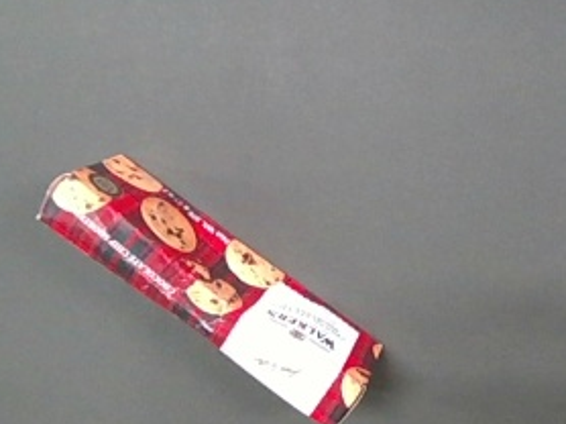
- At what distance from the camera does pixel x=231, y=164 appear?
- Roughly 555 mm.
- What's the depth of pixel x=100, y=51 in this frame?
- Estimated at 557 mm.
- How far do you reckon pixel x=100, y=51 is from pixel x=231, y=164?
- Roughly 114 mm.
